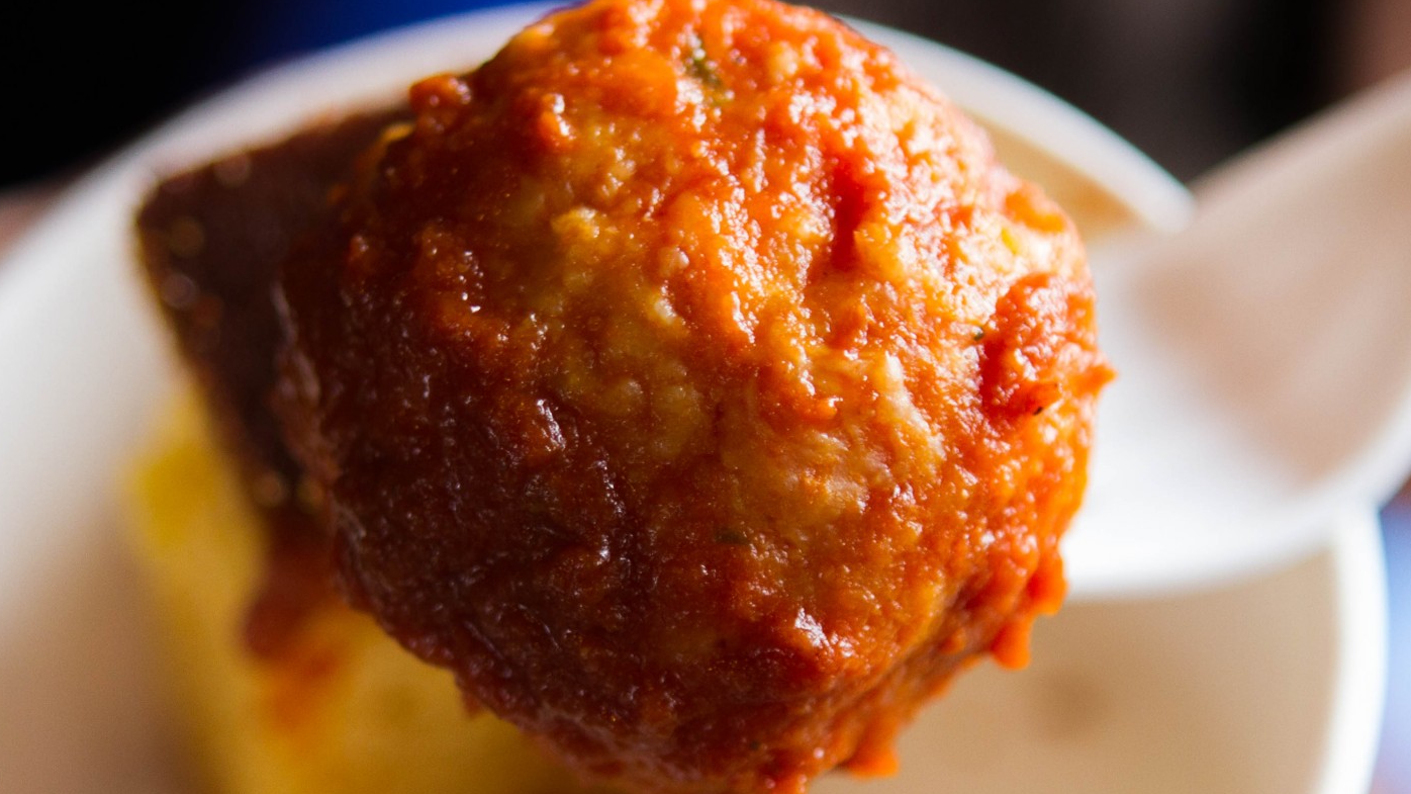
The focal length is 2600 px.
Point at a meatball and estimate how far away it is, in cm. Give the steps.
Pixel: (693, 393)
Endpoints: (379, 138), (1025, 655)
Size in pixels = √((1025 - 379)² + (655 - 138)²) = 827 px
Real size ≈ 3.9 cm
Depth = focal length · real size / size in pixels = 2600 · 3.9 / 827 = 12.3 cm
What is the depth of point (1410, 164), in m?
0.16
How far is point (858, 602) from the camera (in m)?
0.12
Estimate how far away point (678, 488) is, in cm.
12.0
